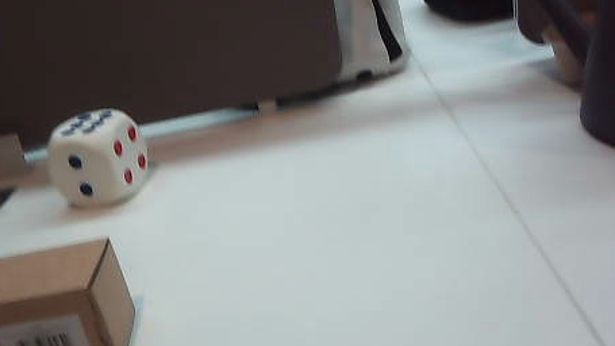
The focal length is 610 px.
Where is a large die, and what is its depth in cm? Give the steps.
Position in the image: (97, 150)
Endpoints: (49, 158), (146, 158)
Apparent size = 146 - 49 = 97 px
Real size ≈ 10.6 cm
Distance = focal length × real size / apparent size = 610 × 10.6 / 97 = 66.7 cm
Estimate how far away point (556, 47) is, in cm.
66.8
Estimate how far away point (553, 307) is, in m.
0.38
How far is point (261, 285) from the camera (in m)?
0.47
